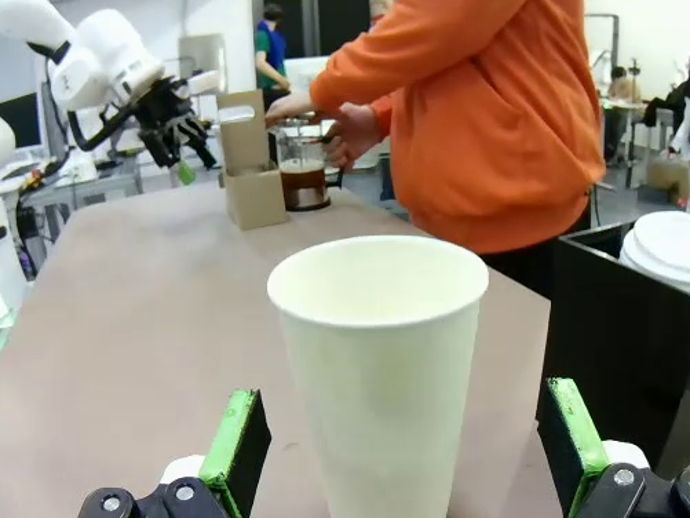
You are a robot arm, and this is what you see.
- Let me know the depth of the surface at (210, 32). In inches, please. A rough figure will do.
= 234
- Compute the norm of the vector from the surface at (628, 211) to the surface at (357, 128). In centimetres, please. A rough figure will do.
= 379
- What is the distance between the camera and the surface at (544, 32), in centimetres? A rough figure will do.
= 59
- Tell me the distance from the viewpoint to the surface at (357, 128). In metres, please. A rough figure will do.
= 0.90
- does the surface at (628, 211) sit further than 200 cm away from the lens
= yes
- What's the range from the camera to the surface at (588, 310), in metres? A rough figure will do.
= 0.27
